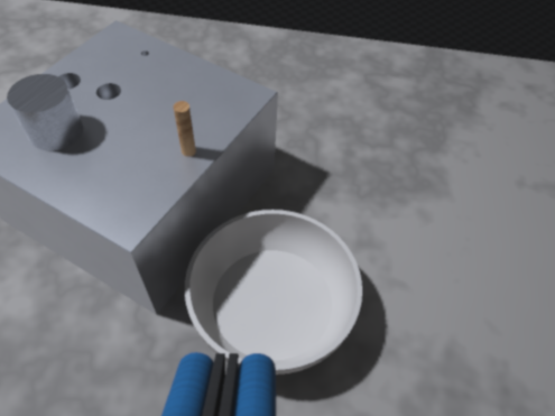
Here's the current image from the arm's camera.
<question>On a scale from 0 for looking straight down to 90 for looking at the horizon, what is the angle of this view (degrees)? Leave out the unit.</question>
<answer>36</answer>
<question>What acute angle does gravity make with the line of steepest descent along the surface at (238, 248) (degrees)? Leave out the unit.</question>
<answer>37</answer>
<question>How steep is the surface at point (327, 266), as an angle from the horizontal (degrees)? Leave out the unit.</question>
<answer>53</answer>
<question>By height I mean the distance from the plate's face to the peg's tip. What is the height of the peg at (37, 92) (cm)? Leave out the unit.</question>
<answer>2</answer>
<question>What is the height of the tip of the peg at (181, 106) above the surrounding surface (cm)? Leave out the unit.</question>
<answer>3</answer>
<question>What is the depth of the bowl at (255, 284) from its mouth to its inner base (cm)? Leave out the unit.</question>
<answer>2</answer>
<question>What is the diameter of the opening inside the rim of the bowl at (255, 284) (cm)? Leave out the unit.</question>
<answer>8</answer>
